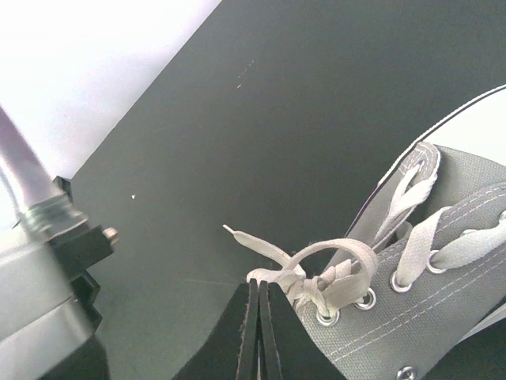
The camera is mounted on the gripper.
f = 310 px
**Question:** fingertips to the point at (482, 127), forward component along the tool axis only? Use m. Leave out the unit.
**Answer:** 0.080

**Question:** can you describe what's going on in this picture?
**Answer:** a grey canvas shoe with pale laces tied in a bow lies on a dark, flat surface, partly cut off at the right. a blurry metallic and grey object sits close to the camera on the left, and dark pointed gripper tips poke up from the bottom. there's a bright white area in the top left corner.

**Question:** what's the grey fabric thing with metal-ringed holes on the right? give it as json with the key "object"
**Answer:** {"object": "shoe"}

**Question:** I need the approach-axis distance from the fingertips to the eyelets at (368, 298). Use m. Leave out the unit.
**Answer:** 0.024

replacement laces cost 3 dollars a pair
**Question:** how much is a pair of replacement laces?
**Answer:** a pair of replacement laces costs 3 dollars.

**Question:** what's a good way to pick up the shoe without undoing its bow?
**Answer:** grip the canvas side, not the laces

